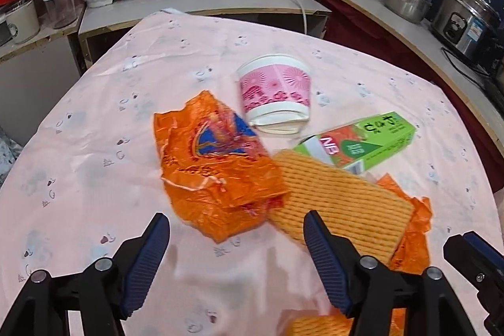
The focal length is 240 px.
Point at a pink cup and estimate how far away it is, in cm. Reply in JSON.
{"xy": [274, 83], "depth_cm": 24.4}
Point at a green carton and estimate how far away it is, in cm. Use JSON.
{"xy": [354, 147], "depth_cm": 22.4}
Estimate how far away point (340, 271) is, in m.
0.07
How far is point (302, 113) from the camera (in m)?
0.23
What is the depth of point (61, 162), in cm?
20.5
